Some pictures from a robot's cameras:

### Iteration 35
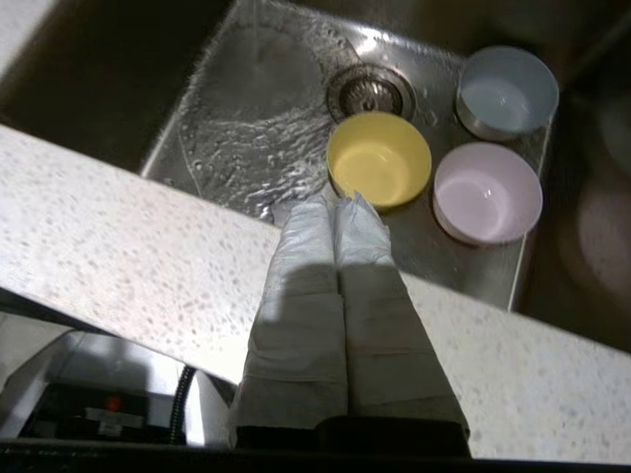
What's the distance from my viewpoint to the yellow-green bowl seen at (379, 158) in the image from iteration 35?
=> approx. 0.523 m
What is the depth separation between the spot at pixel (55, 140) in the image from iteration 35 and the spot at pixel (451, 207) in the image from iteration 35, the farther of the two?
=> approx. 0.150 m

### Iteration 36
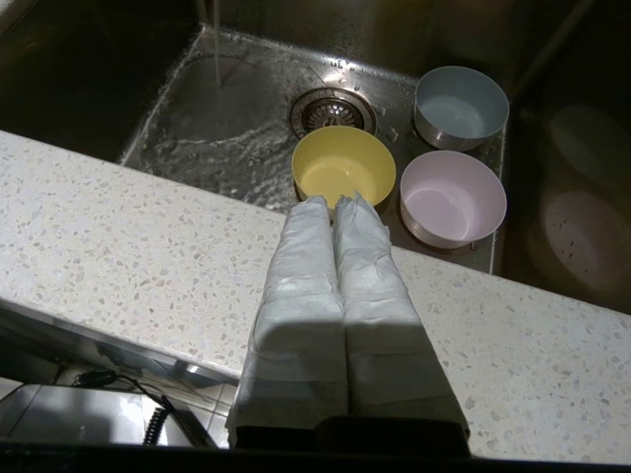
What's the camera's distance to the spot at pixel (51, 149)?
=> approx. 0.255 m
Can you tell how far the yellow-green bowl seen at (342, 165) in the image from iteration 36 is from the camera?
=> approx. 0.523 m
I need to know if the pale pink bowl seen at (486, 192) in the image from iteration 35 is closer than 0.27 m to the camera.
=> no

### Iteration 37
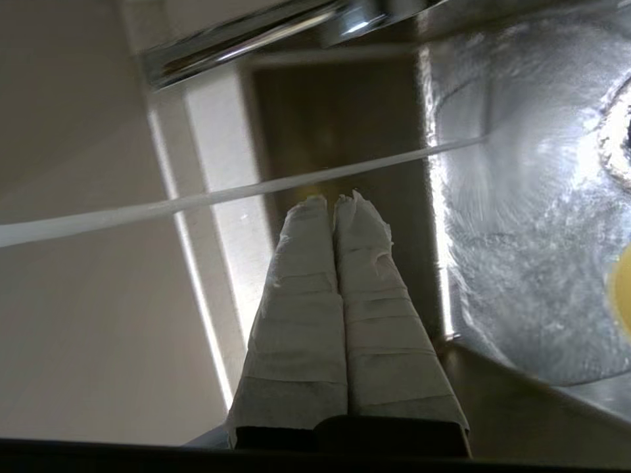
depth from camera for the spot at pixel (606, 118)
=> approx. 0.339 m
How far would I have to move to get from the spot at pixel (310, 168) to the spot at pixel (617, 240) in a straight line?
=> approx. 0.275 m

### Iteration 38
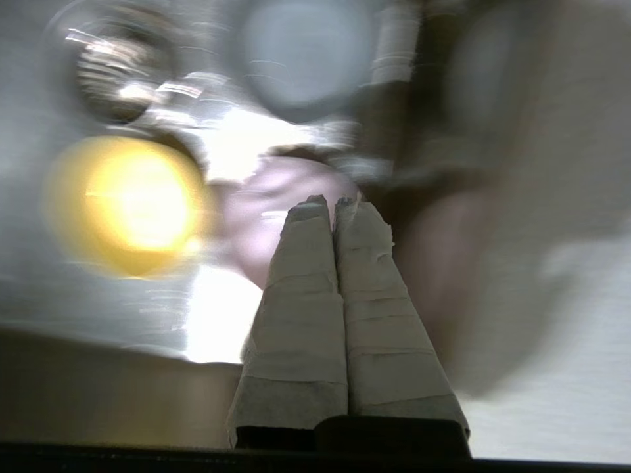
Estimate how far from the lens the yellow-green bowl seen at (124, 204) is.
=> approx. 0.367 m
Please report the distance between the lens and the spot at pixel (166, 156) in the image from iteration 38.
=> approx. 0.371 m

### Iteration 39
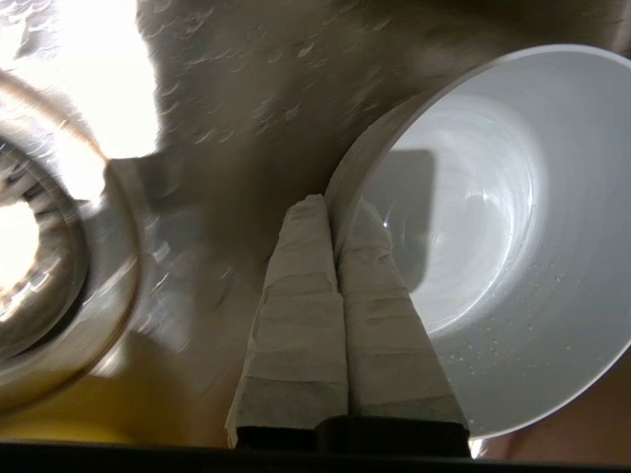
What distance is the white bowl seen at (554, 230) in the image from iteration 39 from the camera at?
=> approx. 0.172 m
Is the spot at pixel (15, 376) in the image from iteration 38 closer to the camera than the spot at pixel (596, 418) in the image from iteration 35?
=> no
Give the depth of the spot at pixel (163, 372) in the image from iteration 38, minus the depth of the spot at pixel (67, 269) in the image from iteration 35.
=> 0.157 m
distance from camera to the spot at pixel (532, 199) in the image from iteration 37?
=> approx. 0.408 m
